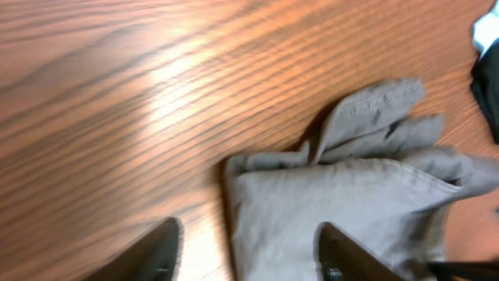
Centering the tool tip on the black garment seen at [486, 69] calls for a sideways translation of 12.5in to the right.
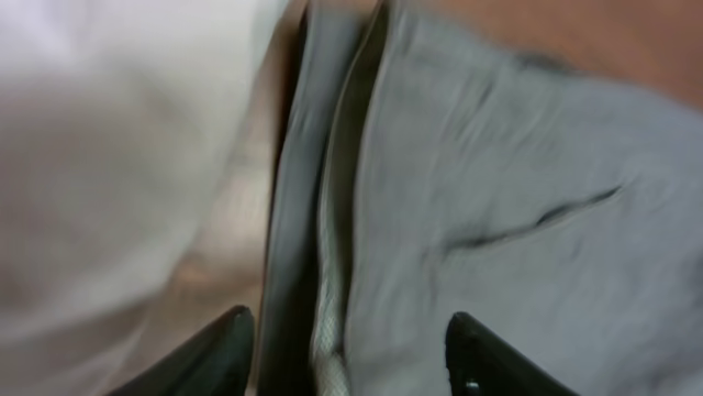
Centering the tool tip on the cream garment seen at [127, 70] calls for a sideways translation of 2.7in to the left.
